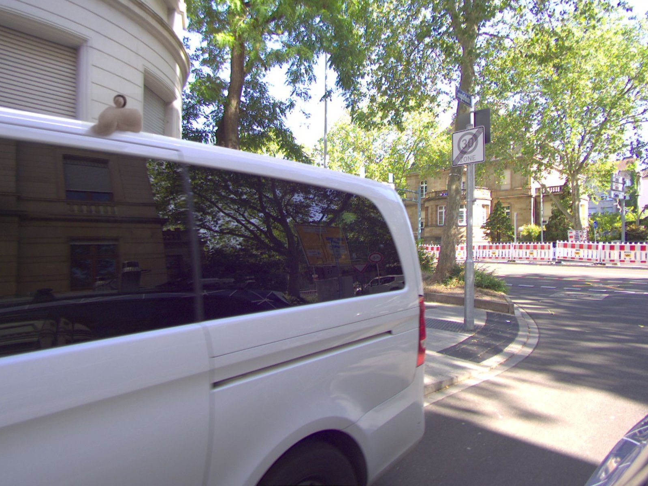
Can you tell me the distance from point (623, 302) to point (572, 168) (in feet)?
90.5

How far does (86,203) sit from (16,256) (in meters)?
0.22

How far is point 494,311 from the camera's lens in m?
8.66

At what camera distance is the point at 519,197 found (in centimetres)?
4590

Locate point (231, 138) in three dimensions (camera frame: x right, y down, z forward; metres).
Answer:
(-0.30, -0.33, 1.30)

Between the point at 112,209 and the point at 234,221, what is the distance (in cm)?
44

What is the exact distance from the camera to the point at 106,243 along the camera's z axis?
1.19 m

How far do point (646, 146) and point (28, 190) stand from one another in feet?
135

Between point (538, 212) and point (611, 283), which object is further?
point (538, 212)

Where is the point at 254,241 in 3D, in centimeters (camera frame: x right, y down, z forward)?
(-28, 0, 161)

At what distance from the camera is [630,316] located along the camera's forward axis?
8123mm

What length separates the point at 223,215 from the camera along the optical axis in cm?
143

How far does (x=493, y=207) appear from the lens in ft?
157

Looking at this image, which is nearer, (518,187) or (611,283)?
(611,283)

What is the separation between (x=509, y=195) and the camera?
1830 inches

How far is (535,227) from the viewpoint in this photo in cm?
4228

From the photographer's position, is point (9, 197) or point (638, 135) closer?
point (9, 197)

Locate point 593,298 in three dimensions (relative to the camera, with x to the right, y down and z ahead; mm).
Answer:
(6951, 1365, 10589)

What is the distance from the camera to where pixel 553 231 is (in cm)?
3854

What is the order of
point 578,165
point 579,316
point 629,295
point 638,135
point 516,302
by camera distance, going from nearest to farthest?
point 579,316 → point 516,302 → point 629,295 → point 638,135 → point 578,165

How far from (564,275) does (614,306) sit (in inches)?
314

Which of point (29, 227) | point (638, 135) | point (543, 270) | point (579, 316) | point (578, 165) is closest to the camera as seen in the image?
point (29, 227)

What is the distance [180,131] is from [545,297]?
11.7m
